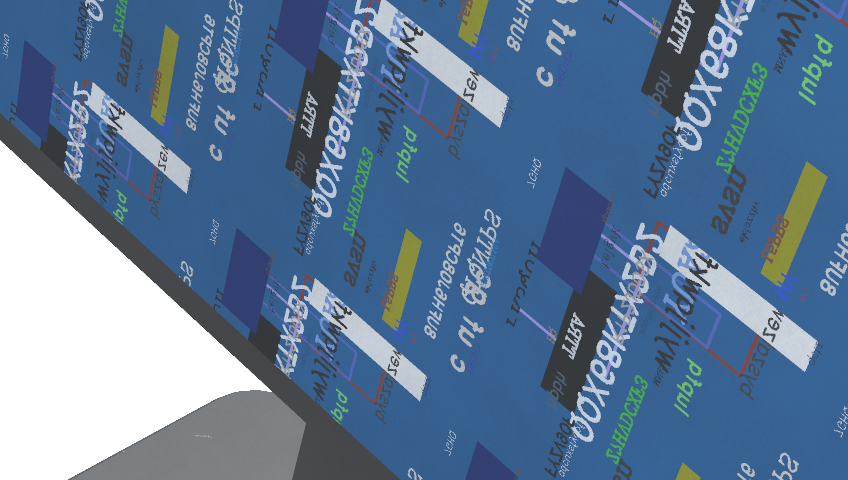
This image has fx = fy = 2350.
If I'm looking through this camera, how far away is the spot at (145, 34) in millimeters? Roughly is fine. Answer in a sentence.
The camera is separated from the spot at (145, 34) by 666 mm.
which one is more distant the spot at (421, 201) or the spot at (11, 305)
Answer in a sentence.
Given the spot at (421, 201) and the spot at (11, 305), the farther one from the lens is the spot at (11, 305).
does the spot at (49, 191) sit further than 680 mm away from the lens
Yep.
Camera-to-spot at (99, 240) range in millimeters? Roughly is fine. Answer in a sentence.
Judging by eye, the spot at (99, 240) is 891 mm from the camera.
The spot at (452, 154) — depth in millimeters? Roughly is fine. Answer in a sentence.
The z-distance from the camera to the spot at (452, 154) is 591 mm.
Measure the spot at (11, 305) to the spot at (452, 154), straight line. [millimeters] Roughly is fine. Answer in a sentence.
A string stretched from the spot at (11, 305) to the spot at (452, 154) would measure 312 mm.
